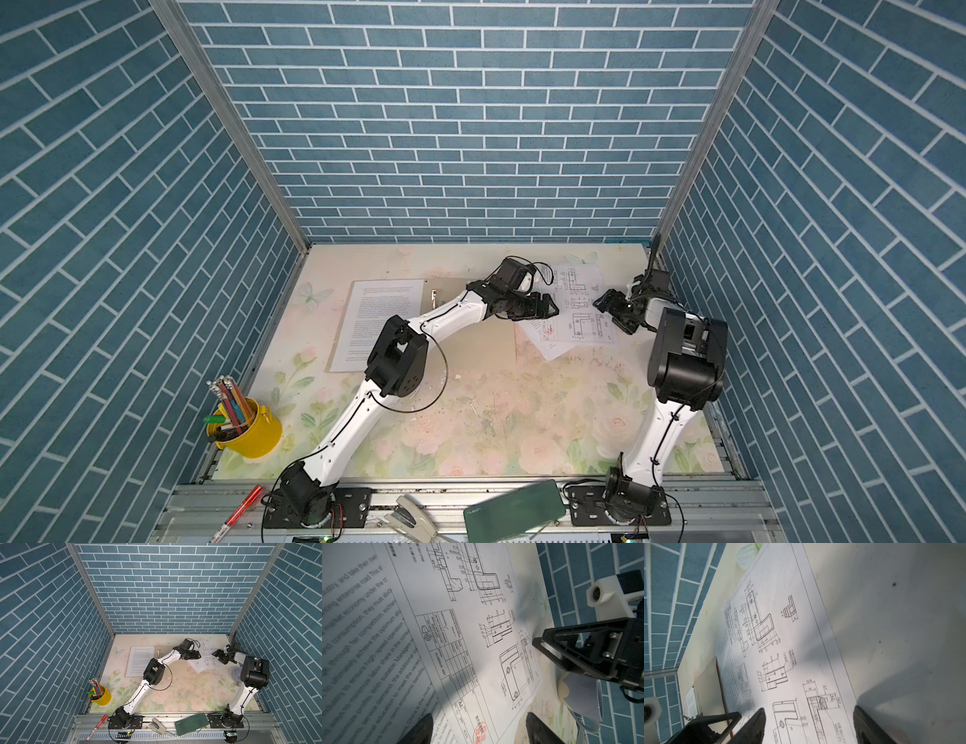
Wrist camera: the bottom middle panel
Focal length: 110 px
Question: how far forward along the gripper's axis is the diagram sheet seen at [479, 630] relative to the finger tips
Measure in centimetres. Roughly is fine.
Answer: Along the tool axis, the diagram sheet seen at [479, 630] sits beyond the tool tip by 7 cm.

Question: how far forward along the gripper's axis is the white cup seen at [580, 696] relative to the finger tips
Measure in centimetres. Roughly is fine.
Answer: Along the tool axis, the white cup seen at [580, 696] sits beyond the tool tip by 13 cm.

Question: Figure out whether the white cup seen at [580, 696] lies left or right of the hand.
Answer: Relative to my fingers, the white cup seen at [580, 696] is on my right.

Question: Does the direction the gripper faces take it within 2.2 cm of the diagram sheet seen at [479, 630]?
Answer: nope

